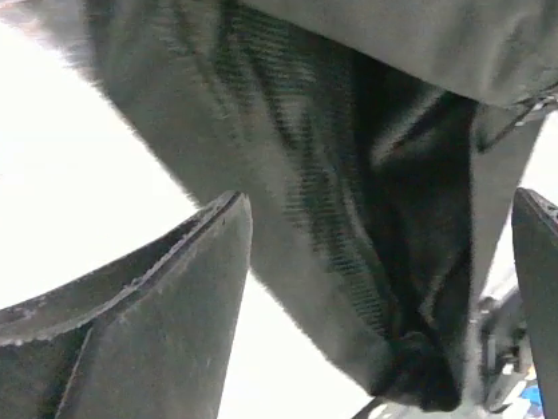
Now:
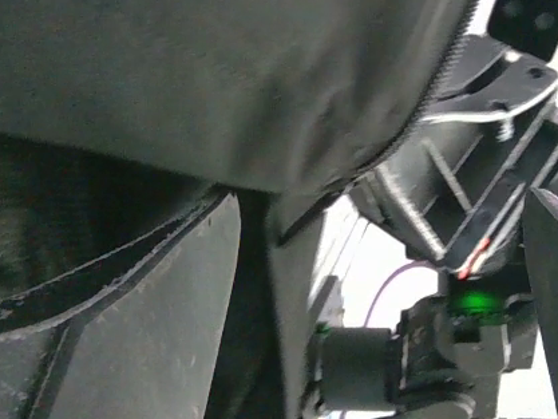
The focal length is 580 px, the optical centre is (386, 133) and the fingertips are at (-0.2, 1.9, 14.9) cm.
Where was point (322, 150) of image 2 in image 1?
[510, 67]
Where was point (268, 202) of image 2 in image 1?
[474, 111]
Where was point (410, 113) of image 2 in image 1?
out of view
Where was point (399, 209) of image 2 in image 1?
out of view
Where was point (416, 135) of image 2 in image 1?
out of view
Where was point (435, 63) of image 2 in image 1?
out of view
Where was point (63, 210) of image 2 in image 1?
[333, 99]
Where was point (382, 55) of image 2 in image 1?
out of view
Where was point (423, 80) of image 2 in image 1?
out of view
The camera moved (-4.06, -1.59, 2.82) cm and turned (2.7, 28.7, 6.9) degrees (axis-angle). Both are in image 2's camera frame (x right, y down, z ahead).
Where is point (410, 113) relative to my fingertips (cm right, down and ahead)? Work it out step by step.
Match in image 1: out of view, so can't triangulate
Estimated depth ≈ 15.4 cm
Right of the camera = (x - centre x) * depth / focal length = (410 - 386) * 15.4 / 580 = 0.6 cm
Down from the camera = (y - centre y) * depth / focal length = (113 - 133) * 15.4 / 580 = -0.5 cm
From the fingertips = (right, down, depth) - fingertips = (0.6, -0.5, 15.4) - (-0.2, 1.9, 14.9) = (0.8, -2.4, 0.5) cm
Between the fingers? no
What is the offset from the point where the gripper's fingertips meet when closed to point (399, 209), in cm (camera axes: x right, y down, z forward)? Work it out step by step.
Match in image 1: out of view, so can't triangulate
Estimated depth ≈ 20.8 cm
Right of the camera = (x - centre x) * depth / focal length = (399 - 386) * 20.8 / 580 = 0.5 cm
Down from the camera = (y - centre y) * depth / focal length = (209 - 133) * 20.8 / 580 = 2.7 cm
From the fingertips = (right, down, depth) - fingertips = (0.5, 2.7, 20.8) - (-0.2, 1.9, 14.9) = (0.7, 0.8, 5.9) cm
Between the fingers? no
